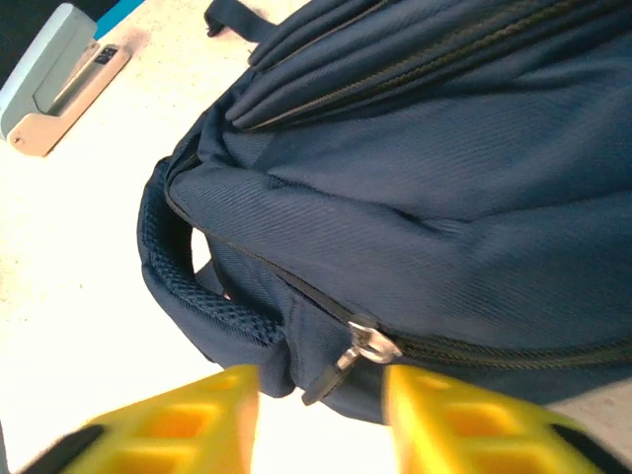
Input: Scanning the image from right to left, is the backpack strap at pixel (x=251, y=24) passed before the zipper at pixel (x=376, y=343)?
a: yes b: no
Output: b
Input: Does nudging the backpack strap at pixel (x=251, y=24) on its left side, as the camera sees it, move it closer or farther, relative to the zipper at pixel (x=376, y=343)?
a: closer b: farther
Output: a
